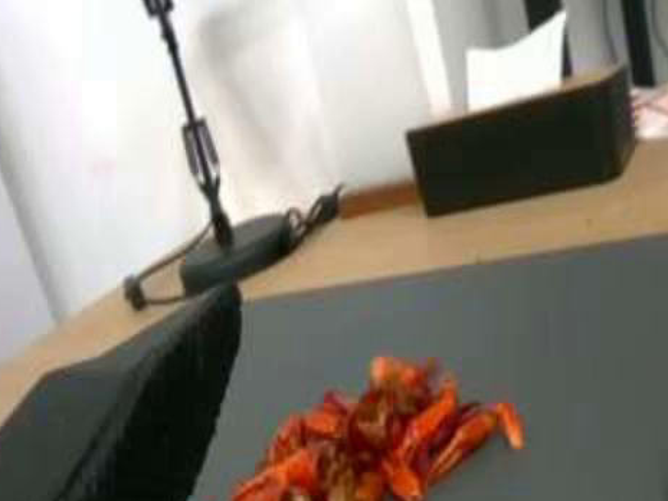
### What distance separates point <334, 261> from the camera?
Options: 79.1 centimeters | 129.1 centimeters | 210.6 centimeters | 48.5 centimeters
79.1 centimeters

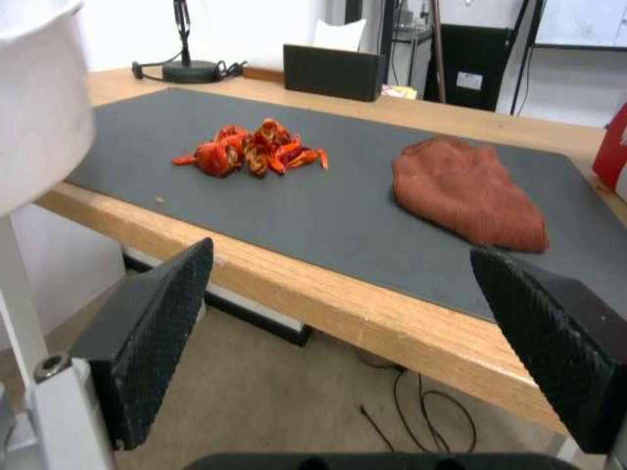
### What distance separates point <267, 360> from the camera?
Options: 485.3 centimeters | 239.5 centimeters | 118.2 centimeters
118.2 centimeters

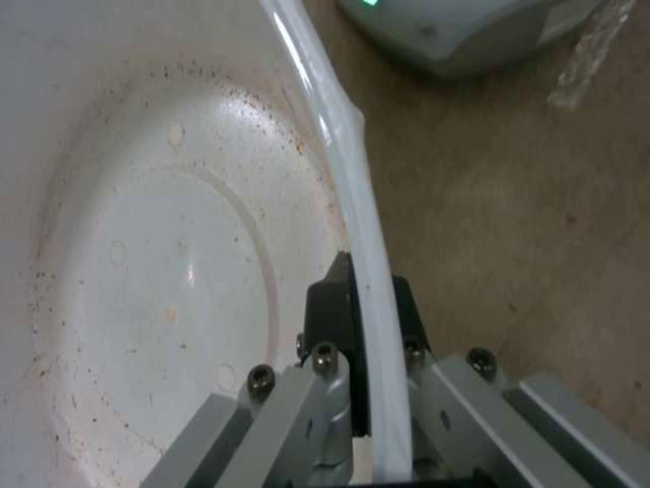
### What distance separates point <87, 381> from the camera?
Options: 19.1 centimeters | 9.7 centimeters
19.1 centimeters

